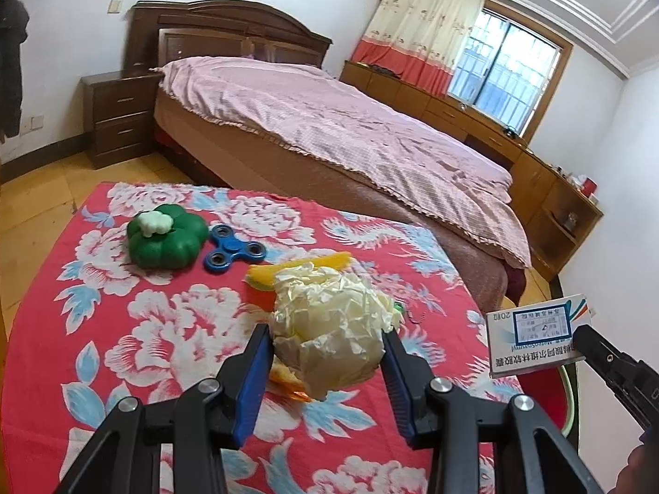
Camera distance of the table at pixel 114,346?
17.8 cm.
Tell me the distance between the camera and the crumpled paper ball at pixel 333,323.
10.3 cm.
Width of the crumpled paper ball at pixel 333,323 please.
4.8 cm.
